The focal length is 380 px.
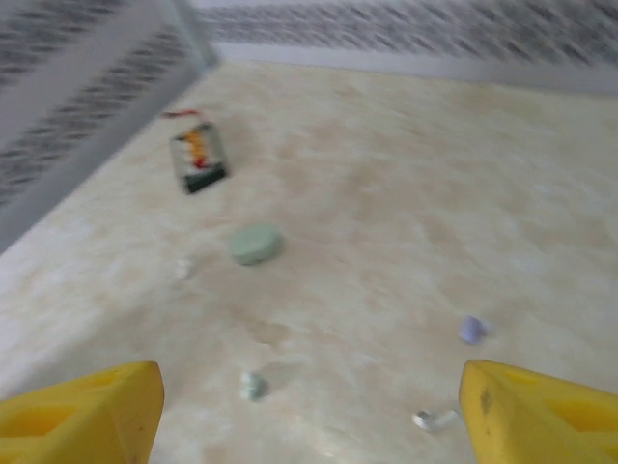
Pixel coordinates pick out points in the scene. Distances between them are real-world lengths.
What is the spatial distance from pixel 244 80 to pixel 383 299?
0.543 m

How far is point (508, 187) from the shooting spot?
0.396m

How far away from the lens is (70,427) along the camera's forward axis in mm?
62

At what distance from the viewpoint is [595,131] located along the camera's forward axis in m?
0.403

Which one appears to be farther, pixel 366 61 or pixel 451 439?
pixel 366 61

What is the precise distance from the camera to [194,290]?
0.444 m

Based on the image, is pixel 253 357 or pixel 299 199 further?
pixel 299 199

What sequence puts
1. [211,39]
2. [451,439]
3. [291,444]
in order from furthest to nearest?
1. [211,39]
2. [291,444]
3. [451,439]

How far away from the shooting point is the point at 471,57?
1.612ft

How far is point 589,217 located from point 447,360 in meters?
0.191

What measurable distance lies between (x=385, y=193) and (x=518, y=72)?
9.19 inches

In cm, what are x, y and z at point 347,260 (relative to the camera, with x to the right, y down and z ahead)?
(4.0, 2.6, 40.4)

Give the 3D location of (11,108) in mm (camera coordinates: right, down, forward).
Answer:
(-485, -207, 611)

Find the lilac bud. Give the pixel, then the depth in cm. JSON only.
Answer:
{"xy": [470, 331], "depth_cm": 30.8}

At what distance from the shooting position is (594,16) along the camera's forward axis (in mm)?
386

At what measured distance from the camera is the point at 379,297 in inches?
14.41

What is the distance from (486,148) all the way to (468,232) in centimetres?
12.3

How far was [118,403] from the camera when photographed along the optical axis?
0.243 ft
